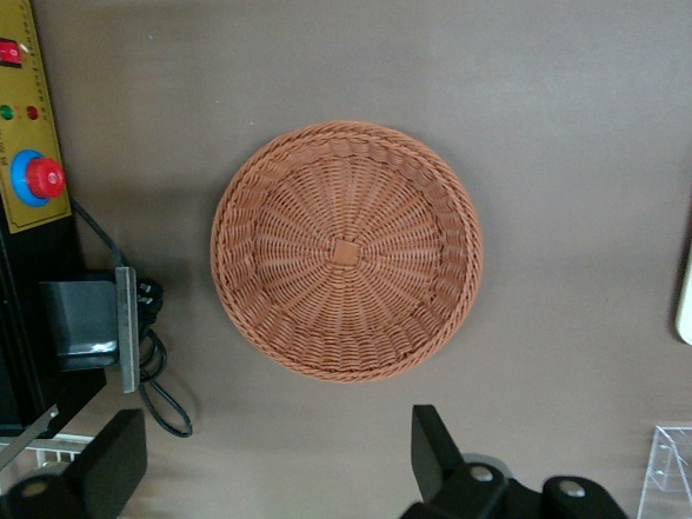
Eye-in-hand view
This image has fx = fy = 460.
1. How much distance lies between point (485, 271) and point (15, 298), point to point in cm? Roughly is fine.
Roughly 51 centimetres in a straight line.
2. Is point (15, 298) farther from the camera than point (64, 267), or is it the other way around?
Point (64, 267) is further.
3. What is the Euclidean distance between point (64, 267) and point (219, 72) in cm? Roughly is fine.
Straight line: 29 centimetres.
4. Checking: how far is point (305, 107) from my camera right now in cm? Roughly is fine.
I'd estimate 50 centimetres.
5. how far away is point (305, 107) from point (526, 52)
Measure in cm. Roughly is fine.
The distance is about 24 centimetres.
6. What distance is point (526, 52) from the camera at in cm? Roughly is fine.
Roughly 47 centimetres.
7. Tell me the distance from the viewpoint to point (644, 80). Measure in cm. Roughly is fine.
About 48 centimetres from the camera.
